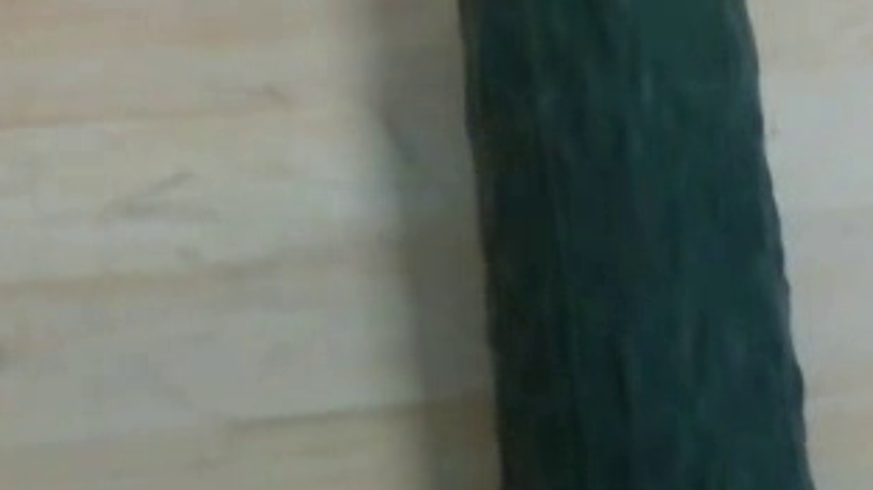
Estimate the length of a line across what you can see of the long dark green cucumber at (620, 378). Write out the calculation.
Physical span ≈ 3.6 cm
Edge pixels: (496, 391), (797, 360)
Span in the image = √((797 - 496)² + (391 - 360)²) = 303 px
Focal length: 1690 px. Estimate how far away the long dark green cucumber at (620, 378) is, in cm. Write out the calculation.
Distance from the camera = focal length × physical span / span in the image = 1690 × 3.6 / 303 = 20.1 cm
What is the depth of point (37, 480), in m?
0.219
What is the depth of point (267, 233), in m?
0.236
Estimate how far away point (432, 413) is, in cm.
22.9
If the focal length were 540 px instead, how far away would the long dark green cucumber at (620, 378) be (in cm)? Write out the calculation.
Distance from the camera = focal length × physical span / span in the image = 540 × 3.6 / 303 = 6.4 cm
